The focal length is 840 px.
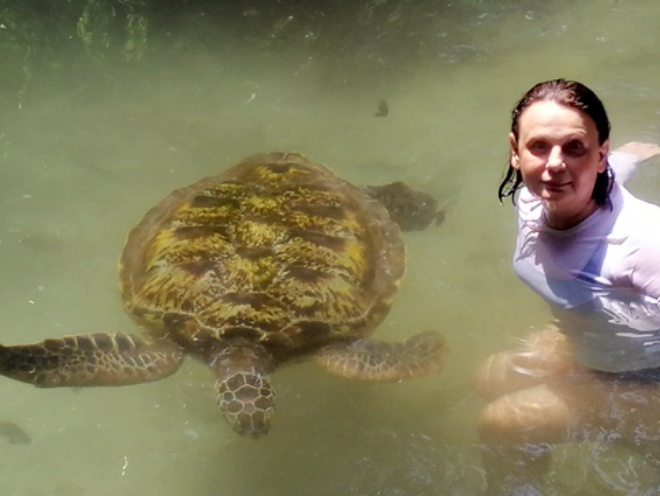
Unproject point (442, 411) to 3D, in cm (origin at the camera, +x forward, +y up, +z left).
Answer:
(361, -71, -49)

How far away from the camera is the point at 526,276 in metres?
2.81

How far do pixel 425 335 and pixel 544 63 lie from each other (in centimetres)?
224

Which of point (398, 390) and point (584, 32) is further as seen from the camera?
point (584, 32)

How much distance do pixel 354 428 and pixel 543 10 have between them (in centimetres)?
331

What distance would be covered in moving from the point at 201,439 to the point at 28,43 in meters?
3.23

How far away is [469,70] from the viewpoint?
521 cm

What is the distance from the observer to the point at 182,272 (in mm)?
3730

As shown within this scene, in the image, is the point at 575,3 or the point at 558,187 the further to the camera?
the point at 575,3

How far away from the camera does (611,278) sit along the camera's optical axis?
2.52 meters

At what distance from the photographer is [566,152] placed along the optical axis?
230 centimetres

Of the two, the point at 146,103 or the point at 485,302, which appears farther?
the point at 146,103

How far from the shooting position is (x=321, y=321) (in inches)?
143

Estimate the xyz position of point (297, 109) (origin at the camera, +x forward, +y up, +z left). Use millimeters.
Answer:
(5081, 813, 187)

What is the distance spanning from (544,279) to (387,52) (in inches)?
117

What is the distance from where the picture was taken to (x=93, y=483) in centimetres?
358

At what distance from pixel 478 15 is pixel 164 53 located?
2.04 metres

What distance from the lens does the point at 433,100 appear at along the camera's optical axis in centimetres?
504

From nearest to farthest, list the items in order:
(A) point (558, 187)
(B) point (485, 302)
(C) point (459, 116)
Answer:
(A) point (558, 187)
(B) point (485, 302)
(C) point (459, 116)

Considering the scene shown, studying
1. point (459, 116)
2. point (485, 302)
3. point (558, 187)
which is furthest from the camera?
point (459, 116)

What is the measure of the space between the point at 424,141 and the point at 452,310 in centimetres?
119

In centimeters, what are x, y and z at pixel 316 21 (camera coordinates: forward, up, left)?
(566, 148, 8)

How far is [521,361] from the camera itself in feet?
11.0
